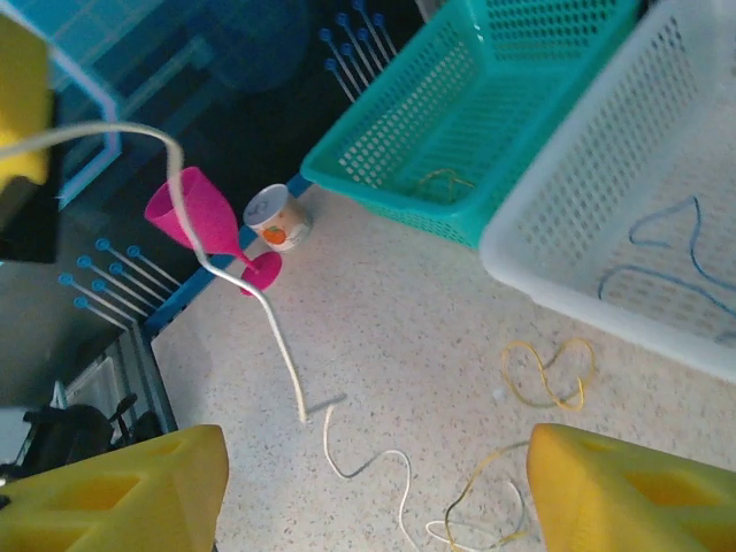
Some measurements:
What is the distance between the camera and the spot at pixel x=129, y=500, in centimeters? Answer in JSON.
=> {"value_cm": 6.4}
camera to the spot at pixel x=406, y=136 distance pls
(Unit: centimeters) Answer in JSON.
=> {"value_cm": 59.7}
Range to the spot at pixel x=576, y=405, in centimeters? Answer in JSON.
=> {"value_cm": 33.4}
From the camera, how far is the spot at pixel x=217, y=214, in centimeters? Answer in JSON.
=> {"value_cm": 54.0}
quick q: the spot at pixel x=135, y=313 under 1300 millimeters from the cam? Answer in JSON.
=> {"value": true}
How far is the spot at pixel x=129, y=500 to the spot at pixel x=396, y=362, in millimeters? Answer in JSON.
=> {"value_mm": 381}
